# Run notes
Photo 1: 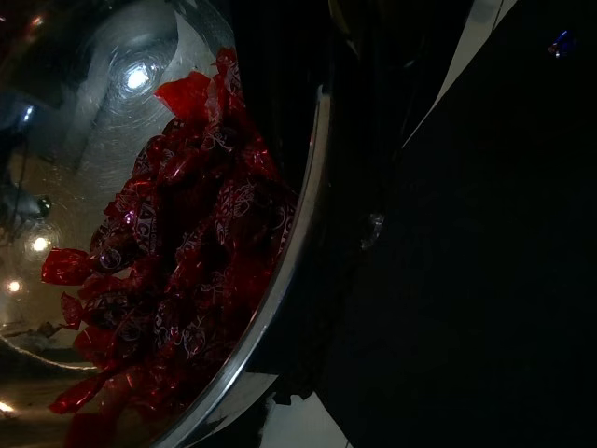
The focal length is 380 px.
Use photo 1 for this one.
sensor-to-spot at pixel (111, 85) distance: 174 millimeters
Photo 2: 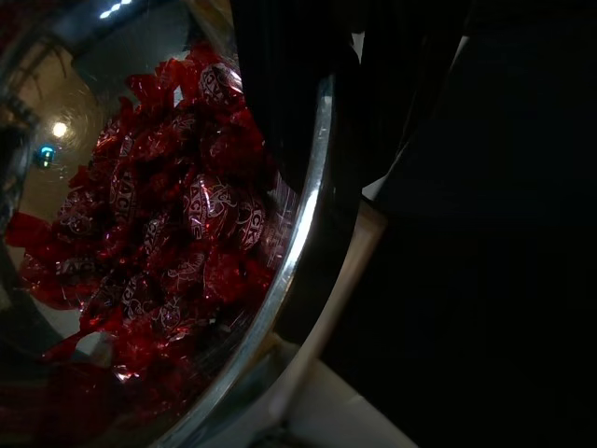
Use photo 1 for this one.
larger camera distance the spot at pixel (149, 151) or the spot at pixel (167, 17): The spot at pixel (167, 17)
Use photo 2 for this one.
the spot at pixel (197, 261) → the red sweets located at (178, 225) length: 16 millimeters
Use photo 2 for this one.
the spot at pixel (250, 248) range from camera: 147 millimeters
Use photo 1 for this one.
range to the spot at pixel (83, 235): 169 millimeters
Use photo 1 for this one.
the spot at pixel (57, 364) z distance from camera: 168 millimeters
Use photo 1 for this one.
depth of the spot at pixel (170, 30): 181 millimeters
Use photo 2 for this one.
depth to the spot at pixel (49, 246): 183 millimeters
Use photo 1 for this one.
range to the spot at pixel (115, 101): 171 millimeters
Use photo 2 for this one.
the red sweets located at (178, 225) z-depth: 148 millimeters
